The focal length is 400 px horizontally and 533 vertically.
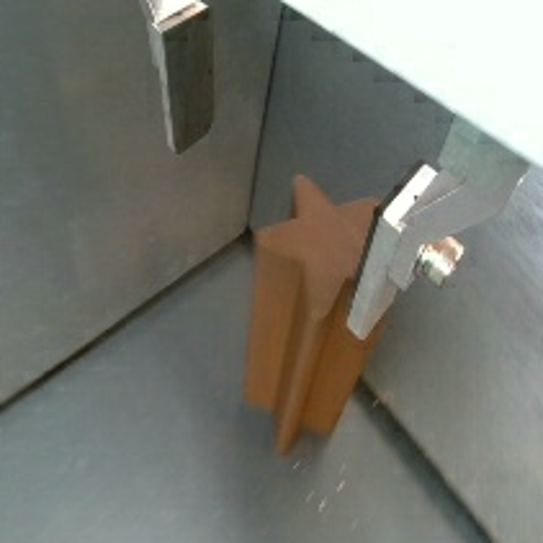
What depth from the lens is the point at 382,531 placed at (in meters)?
0.20

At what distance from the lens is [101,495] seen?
19.3cm

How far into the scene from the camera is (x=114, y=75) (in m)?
0.22

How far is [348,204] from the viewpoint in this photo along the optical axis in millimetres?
165

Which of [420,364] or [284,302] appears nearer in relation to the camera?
[284,302]

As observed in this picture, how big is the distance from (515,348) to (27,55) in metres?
0.27

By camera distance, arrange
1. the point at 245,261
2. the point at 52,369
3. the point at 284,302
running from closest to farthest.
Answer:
the point at 284,302 < the point at 52,369 < the point at 245,261

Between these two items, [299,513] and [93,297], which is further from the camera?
[93,297]

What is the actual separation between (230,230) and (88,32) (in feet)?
0.39

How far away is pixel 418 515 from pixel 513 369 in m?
0.07

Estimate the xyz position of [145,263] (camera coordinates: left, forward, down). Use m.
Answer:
(0.076, 0.240, -0.003)

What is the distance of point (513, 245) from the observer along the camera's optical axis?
0.678 ft

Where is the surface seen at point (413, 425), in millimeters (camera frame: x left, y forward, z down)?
(-75, 217, 62)

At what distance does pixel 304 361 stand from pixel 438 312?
0.10 metres

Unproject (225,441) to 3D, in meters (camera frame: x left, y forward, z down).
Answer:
(0.025, 0.215, 0.069)

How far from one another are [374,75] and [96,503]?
0.774 feet

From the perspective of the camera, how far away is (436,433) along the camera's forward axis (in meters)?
0.21

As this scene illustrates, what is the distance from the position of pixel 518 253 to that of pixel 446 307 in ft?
0.12

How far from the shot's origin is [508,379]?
0.658 ft

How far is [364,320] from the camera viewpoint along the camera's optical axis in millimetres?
126

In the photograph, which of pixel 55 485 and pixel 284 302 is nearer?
pixel 284 302

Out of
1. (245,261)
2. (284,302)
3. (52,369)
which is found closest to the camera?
(284,302)

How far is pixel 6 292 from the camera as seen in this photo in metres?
0.20
